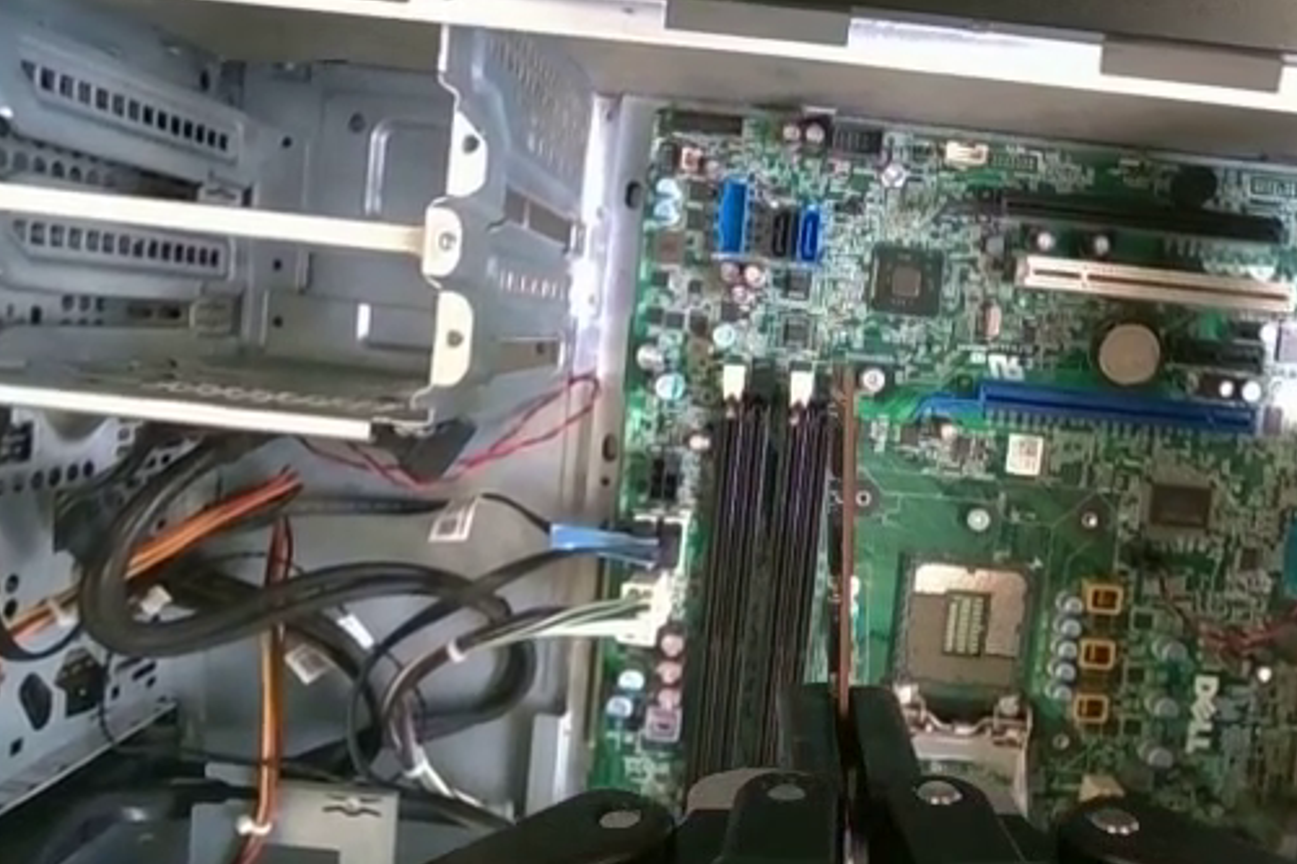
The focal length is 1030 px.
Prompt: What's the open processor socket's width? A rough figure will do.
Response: Roughly 4 cm.

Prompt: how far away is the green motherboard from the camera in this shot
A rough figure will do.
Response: Roughly 34 cm from the viewpoint.

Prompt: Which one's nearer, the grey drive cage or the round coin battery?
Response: That would be the grey drive cage.

